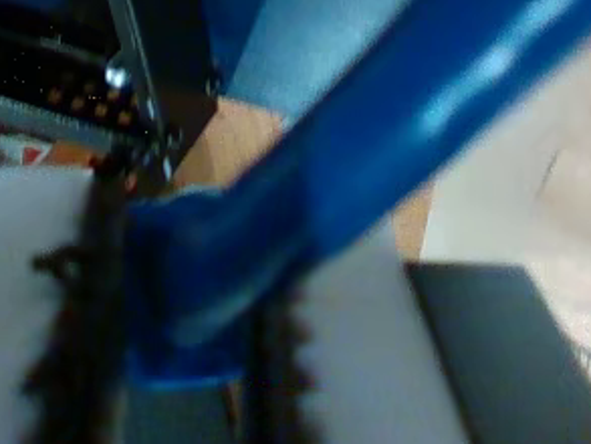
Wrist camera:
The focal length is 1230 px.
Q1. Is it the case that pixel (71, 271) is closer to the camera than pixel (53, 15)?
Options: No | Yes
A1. Yes

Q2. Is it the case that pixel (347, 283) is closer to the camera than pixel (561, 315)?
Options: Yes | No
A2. Yes

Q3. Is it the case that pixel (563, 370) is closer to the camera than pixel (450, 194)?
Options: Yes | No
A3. Yes

